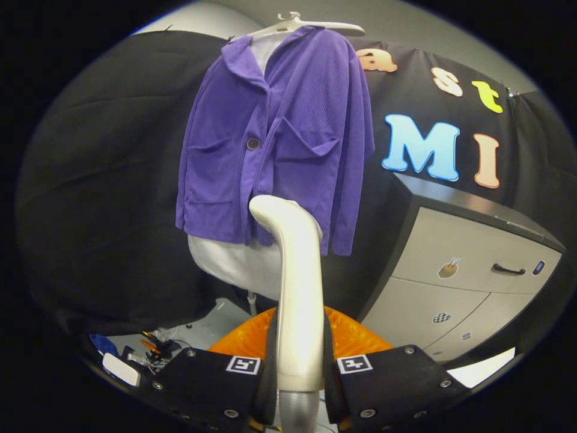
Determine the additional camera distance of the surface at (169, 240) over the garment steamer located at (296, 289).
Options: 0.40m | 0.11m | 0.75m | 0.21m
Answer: 0.75m
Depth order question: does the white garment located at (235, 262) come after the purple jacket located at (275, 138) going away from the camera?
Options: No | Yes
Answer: Yes
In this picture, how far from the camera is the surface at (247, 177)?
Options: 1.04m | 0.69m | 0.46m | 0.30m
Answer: 0.30m
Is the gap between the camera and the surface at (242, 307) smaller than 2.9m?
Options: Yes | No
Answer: Yes
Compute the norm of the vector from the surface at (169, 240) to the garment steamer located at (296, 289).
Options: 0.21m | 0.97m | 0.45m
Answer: 0.97m
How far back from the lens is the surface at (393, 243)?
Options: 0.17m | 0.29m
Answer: 0.29m
